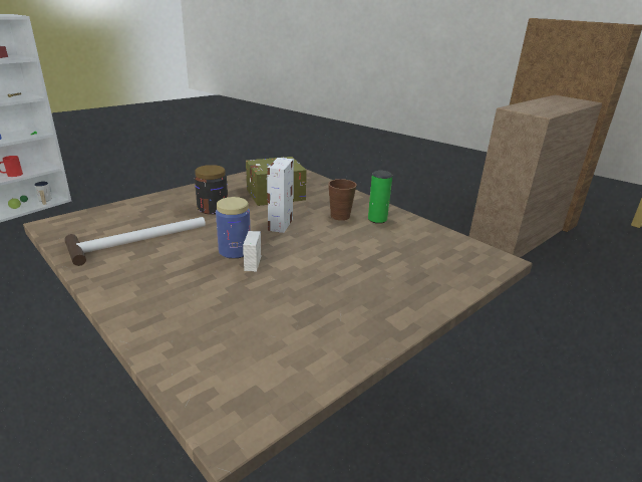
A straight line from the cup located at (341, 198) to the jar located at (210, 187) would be 1.1 feet long.
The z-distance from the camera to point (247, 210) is 3.3 feet.
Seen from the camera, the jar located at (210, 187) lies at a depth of 4.0 feet.
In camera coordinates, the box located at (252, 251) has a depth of 3.2 feet.
